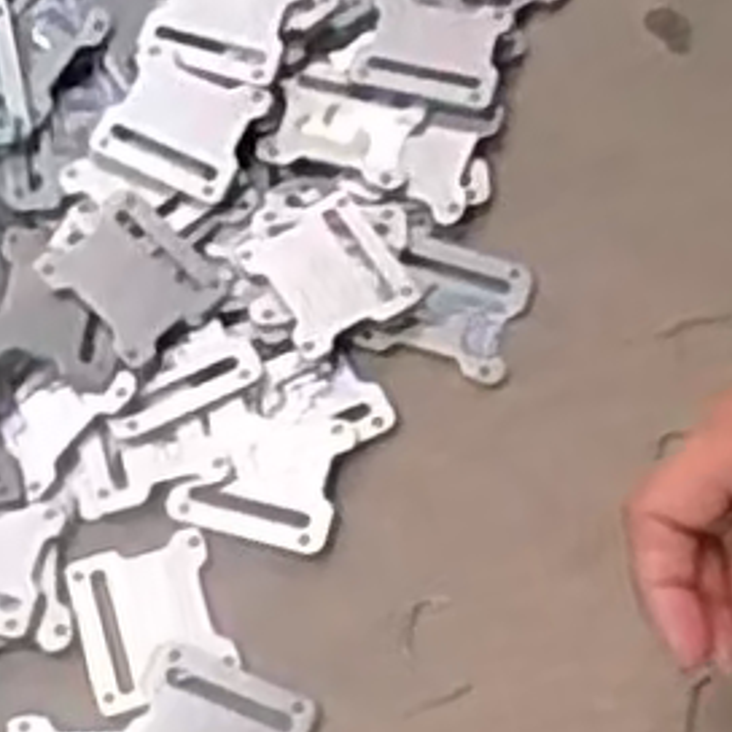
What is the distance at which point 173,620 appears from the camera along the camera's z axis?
503 millimetres

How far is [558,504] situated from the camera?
1.712 feet

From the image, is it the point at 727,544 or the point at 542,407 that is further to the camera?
the point at 542,407

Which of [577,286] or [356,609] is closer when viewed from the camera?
[356,609]

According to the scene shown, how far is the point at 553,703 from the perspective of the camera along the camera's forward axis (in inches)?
19.51

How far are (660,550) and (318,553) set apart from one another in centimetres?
11.6

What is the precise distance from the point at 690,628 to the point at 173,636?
0.506ft

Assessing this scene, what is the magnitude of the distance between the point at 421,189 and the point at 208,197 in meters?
0.07

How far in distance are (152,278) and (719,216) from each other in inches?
7.57

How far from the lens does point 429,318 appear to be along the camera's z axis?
1.793 ft

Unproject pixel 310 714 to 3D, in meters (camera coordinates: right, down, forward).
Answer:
(-0.016, 0.101, 0.489)

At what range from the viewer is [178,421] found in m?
0.53

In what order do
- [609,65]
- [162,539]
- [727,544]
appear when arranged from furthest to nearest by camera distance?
[609,65] → [162,539] → [727,544]

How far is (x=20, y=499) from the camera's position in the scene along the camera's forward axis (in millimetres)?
512

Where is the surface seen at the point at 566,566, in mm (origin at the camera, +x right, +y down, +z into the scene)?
(60, 60, 513)

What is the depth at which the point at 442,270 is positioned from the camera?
21.80 inches

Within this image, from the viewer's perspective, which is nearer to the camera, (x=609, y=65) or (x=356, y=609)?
(x=356, y=609)

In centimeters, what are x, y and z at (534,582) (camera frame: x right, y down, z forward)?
(5.0, 6.5, 51.1)

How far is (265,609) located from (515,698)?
0.255ft

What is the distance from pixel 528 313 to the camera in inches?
21.72

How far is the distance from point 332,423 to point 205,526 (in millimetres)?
51

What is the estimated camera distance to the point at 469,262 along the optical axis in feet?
1.83

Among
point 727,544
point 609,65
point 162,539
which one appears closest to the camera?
point 727,544
